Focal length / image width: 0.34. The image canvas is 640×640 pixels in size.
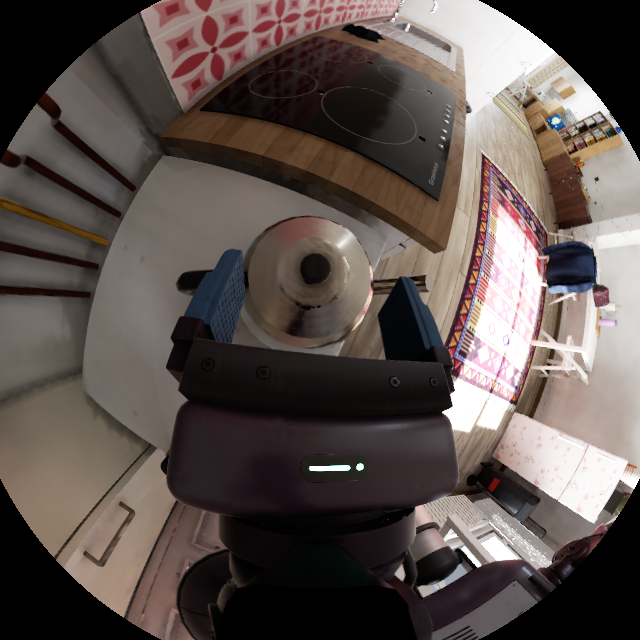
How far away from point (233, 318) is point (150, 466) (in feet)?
1.89

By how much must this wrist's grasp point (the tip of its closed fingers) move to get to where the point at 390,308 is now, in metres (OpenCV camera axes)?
(0.045, 0.014, 0.001)

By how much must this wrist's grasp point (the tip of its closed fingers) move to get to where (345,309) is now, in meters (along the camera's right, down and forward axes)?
(0.023, 0.012, 0.062)

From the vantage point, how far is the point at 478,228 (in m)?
1.37

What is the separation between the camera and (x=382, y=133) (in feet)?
0.96

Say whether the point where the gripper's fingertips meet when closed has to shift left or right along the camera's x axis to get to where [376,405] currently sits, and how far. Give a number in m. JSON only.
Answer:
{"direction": "right", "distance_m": 0.018}

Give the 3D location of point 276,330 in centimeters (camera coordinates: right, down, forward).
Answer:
(-4.1, 1.0, 19.9)

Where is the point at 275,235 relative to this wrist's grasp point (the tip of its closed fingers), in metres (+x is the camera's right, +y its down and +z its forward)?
(-0.040, -0.055, 0.053)

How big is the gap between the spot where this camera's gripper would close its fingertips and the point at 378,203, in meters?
0.26

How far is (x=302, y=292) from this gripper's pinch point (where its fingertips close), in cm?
5.0

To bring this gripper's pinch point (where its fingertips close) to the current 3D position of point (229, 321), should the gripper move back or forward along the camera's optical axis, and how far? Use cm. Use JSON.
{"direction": "back", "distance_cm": 2.5}

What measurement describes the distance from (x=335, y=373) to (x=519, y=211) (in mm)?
2978

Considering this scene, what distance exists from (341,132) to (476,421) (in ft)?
7.34

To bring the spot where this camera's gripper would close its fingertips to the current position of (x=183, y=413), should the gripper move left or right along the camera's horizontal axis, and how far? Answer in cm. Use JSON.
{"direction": "left", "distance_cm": 3.8}

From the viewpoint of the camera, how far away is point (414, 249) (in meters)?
1.28

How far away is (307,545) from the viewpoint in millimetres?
26

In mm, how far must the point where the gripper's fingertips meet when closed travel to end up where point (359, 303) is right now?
77

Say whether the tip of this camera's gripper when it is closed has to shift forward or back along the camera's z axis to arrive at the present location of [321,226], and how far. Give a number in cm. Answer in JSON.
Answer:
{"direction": "forward", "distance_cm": 5.7}

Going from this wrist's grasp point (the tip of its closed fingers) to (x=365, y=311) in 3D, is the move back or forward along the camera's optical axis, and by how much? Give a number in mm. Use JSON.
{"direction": "forward", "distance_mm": 89}

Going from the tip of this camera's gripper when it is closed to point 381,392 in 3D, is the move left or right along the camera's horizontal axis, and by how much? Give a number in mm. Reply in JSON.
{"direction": "right", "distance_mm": 21}
